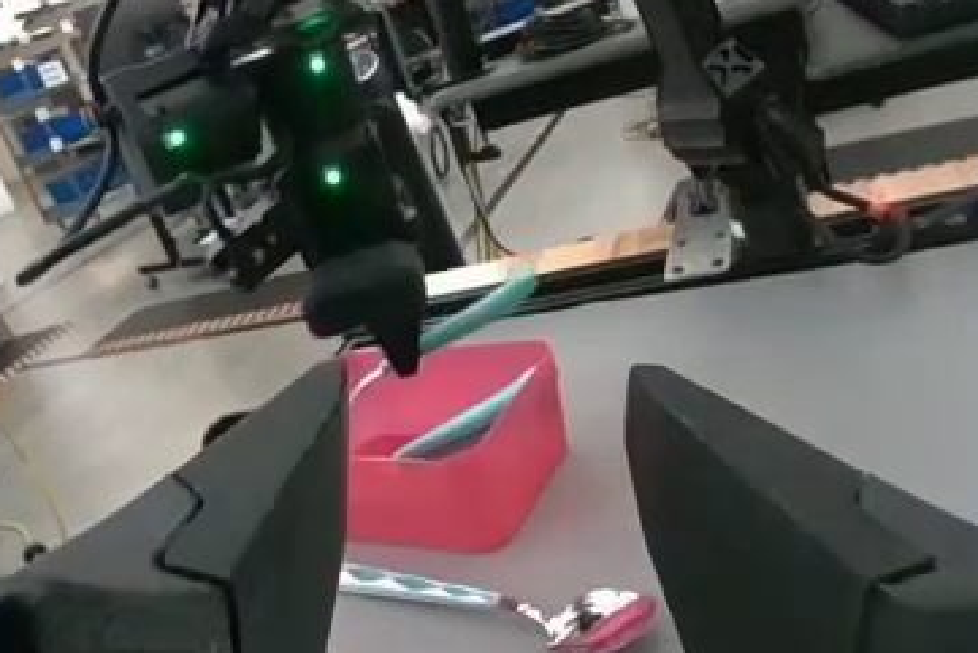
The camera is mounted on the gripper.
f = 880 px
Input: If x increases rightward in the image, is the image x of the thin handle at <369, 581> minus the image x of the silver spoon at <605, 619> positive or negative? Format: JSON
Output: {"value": "negative"}
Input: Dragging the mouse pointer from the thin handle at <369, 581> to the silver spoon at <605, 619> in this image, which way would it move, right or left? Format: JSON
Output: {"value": "right"}
